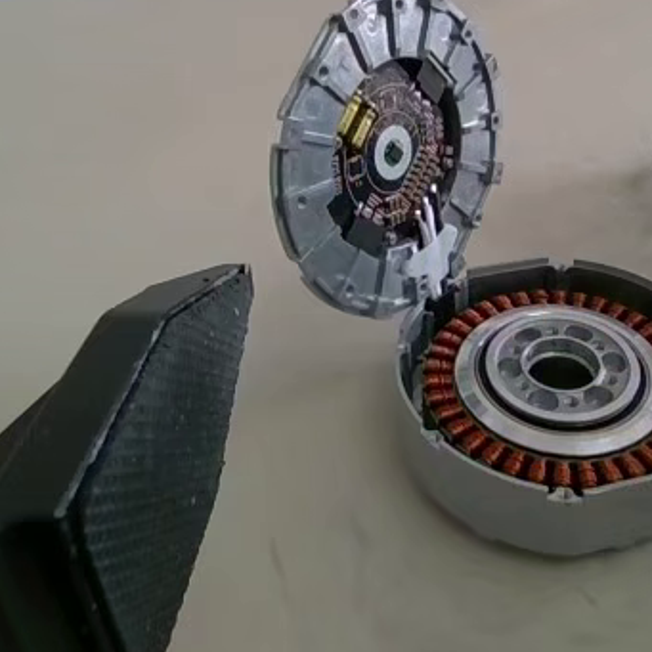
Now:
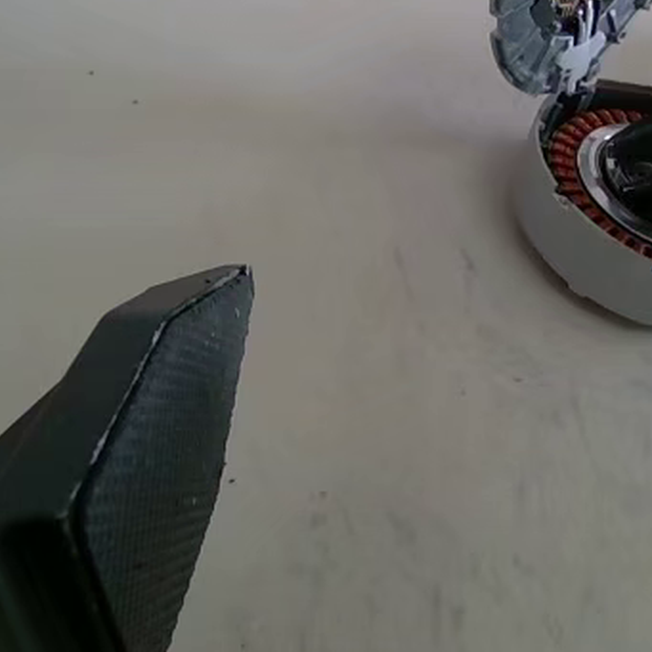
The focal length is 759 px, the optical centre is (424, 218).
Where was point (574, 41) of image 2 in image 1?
[418, 244]
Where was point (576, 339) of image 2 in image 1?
[497, 596]
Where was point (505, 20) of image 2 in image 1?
[308, 260]
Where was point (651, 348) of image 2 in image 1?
[591, 581]
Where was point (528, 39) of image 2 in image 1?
[353, 266]
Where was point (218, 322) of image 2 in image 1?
on the gripper
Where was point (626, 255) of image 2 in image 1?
[515, 486]
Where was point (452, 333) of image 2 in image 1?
[342, 636]
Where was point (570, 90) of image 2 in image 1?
[436, 294]
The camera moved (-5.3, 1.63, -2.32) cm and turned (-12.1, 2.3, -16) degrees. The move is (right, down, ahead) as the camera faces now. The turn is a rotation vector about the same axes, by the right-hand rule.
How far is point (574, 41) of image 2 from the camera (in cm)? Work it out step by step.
In image 1: (418, 244)
Lens distortion: small
Corrected for the turn = (418, 244) rotated by (12.1, -2.3, 16) degrees = (403, 77)
Parallax in x = 403 - 574 = -171 px
Pixels from centre = 403 - 424 = -21 px
Depth = (focal length * move right - pixels from centre * move ahead) / parallax = (759 * (-5.3) - (-21) * (-2.32)) / (-171) = (-4022.7 - 48.72) / (-171) = -4071.42 / (-171) = 23.8 cm
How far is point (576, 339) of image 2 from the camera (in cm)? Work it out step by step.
In image 1: (497, 596)
Lens distortion: small
Corrected for the turn = (497, 596) rotated by (12.1, -2.3, 16) degrees = (385, 415)
Parallax in x = 385 - 576 = -191 px
Pixels from centre = 385 - 424 = -39 px
Depth = (focal length * move right - pixels from centre * move ahead) / parallax = (759 * (-5.3) - (-39) * (-2.32)) / (-191) = (-4022.7 - 90.48) / (-191) = -4113.18 / (-191) = 21.5 cm
